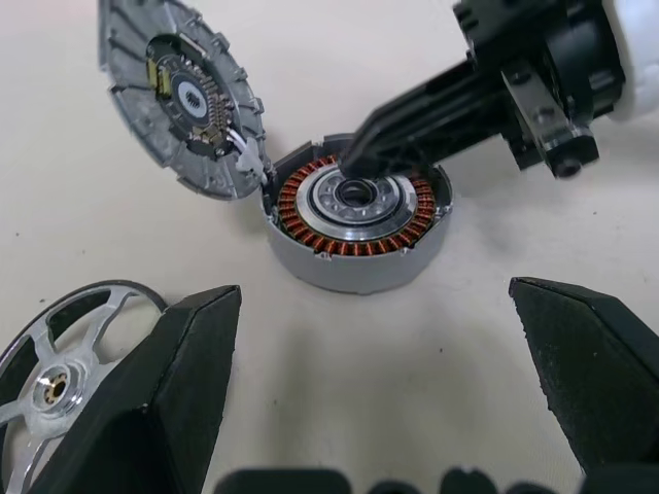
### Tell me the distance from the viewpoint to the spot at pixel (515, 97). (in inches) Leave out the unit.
5.0

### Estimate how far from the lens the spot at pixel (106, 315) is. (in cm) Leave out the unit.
14.9

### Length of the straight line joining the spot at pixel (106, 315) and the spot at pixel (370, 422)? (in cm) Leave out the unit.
10.5

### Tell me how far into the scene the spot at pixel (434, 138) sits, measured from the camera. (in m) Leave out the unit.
0.155

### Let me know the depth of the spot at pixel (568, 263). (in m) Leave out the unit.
0.198

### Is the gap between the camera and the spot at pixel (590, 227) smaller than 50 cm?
Yes.

